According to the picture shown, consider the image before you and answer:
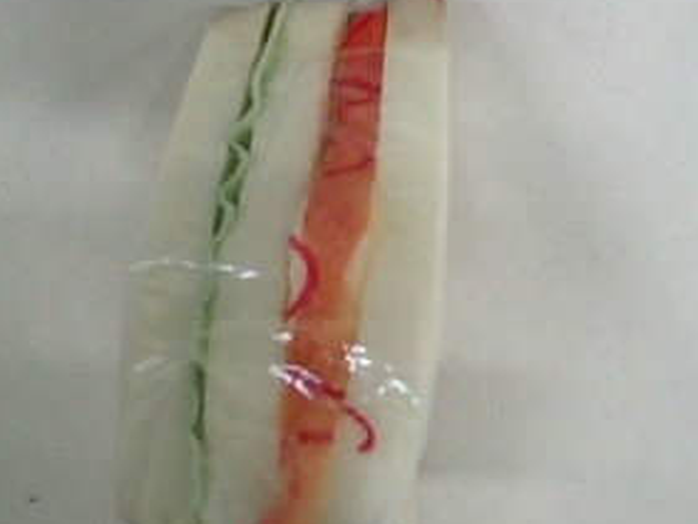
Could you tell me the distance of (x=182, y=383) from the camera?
13.2 centimetres

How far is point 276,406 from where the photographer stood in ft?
0.42

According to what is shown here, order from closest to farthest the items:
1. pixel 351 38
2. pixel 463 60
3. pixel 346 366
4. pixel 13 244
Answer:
1. pixel 346 366
2. pixel 351 38
3. pixel 463 60
4. pixel 13 244

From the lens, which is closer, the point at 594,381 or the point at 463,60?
the point at 463,60

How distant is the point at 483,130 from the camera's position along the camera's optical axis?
0.20m

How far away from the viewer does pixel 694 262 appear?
8.11 inches

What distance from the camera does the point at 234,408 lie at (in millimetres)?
130

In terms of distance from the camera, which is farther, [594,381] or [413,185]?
[594,381]

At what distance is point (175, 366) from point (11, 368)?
10.7cm

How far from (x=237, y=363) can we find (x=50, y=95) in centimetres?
9.7

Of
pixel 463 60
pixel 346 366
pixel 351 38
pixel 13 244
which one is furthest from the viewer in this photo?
pixel 13 244

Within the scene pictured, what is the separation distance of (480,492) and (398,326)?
11.0cm

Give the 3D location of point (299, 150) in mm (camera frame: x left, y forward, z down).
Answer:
(7, 142, -17)

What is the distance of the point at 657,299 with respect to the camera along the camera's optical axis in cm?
21.0

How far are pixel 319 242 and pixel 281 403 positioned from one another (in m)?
0.02

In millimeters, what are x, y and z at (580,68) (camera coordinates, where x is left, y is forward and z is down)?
(-47, 192, -40)

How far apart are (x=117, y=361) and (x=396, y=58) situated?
0.11 metres

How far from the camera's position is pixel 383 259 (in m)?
0.14

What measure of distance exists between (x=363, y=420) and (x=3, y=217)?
0.12 meters

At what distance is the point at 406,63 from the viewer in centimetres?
14.9

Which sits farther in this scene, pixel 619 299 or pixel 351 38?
pixel 619 299

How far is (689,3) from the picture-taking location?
0.610 feet

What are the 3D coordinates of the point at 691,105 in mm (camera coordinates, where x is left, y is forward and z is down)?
(-71, 193, -32)
